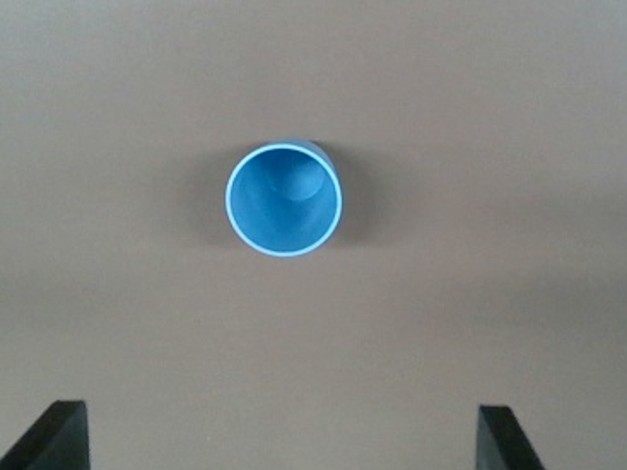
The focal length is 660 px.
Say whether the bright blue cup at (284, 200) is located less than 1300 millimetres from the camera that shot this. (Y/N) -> Y.
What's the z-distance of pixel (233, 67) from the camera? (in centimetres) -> 52.9 centimetres.
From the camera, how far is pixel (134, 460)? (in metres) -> 0.638 metres.
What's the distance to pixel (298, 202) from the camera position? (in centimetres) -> 55.3 centimetres.
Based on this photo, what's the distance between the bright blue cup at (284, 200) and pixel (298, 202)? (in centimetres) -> 1.2 centimetres.
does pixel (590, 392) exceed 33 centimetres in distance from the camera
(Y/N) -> Y.
